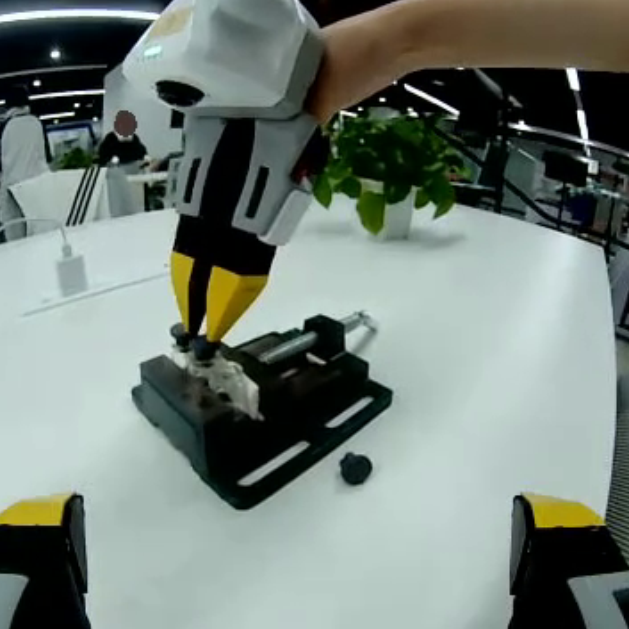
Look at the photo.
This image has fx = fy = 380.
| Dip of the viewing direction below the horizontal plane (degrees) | 24 |
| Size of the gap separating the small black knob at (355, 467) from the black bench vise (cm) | 1.7 |
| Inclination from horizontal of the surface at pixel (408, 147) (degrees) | 69 |
